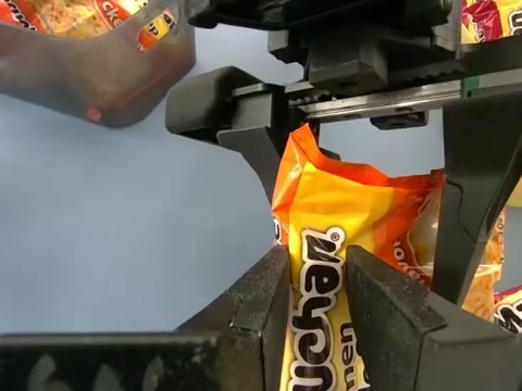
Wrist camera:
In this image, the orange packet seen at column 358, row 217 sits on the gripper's right.
